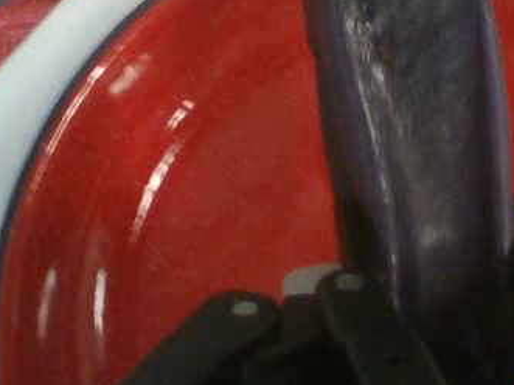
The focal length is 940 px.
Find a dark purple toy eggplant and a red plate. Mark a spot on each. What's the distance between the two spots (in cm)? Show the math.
Dark purple toy eggplant: at (402, 34), depth ≈ 16.0 cm
Red plate: at (174, 187), depth ≈ 29.6 cm
Difference across the image ≈ 6.5 cm
Depth difference = 29.6 − 16.0 = 13.6 cm
Total distance = √(difference across the image² + depth difference²) = √(6.5² + 13.6²) = 15.1 cm
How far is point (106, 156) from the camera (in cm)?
28.6
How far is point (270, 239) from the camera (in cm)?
29.3
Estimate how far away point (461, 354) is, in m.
0.152
